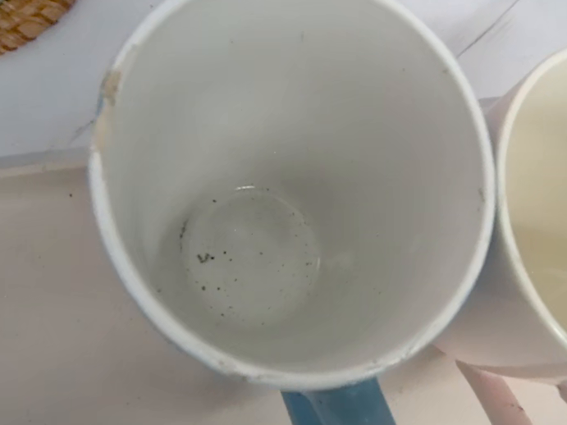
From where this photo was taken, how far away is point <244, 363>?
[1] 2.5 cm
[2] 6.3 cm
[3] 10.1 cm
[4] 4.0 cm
3

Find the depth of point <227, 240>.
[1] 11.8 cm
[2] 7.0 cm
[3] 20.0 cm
3

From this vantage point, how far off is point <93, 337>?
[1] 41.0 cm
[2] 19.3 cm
2

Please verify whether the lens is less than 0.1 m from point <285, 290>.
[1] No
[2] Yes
1

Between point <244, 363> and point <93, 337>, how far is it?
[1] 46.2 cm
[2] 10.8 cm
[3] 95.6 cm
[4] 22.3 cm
2

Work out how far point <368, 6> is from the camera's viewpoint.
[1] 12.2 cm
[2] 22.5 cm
1

